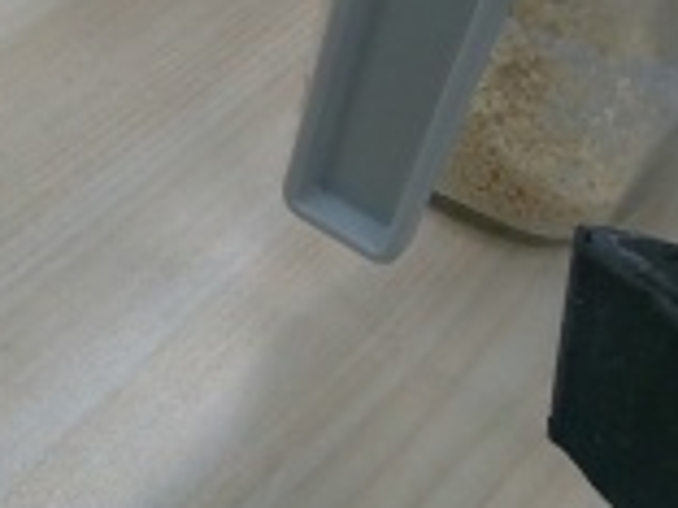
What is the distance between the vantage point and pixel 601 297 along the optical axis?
0.097 metres

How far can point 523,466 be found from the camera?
16.5cm

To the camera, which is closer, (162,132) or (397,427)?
(397,427)

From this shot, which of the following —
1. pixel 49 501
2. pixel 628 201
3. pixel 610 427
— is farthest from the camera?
pixel 628 201

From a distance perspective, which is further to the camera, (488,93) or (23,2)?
(23,2)

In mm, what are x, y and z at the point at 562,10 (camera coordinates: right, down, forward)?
(34, -39, 156)

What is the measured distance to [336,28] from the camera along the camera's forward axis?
0.443 feet

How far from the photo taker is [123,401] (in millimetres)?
156

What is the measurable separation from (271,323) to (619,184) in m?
0.069

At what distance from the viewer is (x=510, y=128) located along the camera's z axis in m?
0.174

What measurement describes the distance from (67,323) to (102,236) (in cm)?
2.1

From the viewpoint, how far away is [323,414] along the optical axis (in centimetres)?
16.3

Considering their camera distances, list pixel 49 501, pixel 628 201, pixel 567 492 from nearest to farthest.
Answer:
pixel 49 501, pixel 567 492, pixel 628 201

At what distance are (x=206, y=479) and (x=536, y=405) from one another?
0.060m

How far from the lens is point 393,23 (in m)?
0.134

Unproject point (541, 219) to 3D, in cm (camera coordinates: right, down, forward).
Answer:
(3.7, -0.7, 18.8)

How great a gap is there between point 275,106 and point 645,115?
0.075 metres

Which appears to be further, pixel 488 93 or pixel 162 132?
pixel 162 132

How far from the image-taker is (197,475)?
15.1 centimetres

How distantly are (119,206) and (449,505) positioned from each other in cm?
8.2

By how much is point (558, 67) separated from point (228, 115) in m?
0.071

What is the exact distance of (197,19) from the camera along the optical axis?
0.724ft

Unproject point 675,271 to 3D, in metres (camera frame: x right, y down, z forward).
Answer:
(0.030, 0.001, 0.093)
